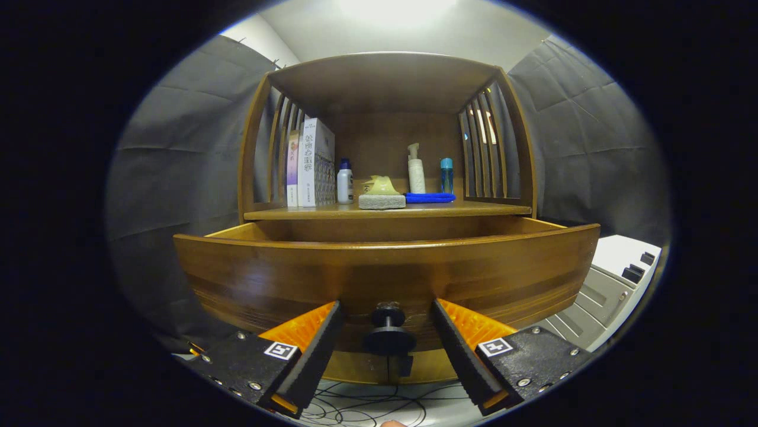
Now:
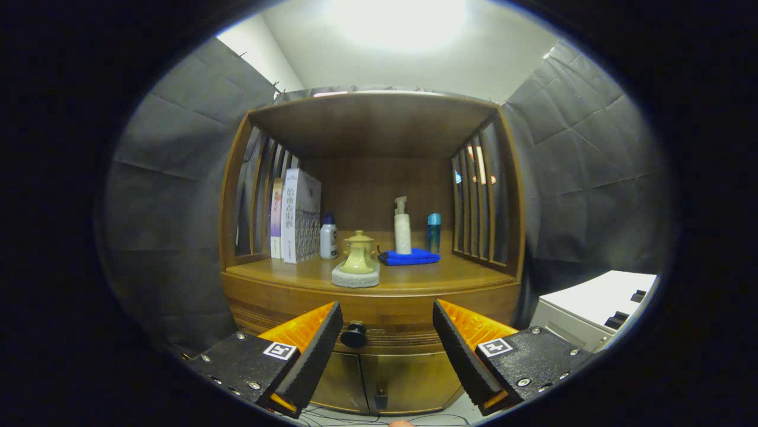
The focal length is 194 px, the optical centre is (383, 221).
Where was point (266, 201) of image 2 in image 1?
[281, 154]
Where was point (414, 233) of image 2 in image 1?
[427, 179]
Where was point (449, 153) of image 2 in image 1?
[457, 109]
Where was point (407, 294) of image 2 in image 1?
[432, 214]
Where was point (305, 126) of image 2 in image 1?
[320, 82]
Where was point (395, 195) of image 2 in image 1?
[407, 143]
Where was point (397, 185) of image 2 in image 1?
[408, 137]
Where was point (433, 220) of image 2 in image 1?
[446, 164]
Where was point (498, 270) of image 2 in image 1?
[512, 204]
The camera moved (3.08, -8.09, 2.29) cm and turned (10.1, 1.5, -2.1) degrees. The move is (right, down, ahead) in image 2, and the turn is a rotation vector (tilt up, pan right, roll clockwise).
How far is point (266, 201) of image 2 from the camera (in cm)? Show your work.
In image 1: (281, 154)
Lens distortion: too large to triangulate
Estimated depth: about 42.5 cm
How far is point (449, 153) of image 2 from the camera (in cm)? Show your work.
In image 1: (457, 109)
Lens distortion: too large to triangulate
Estimated depth: about 57.5 cm
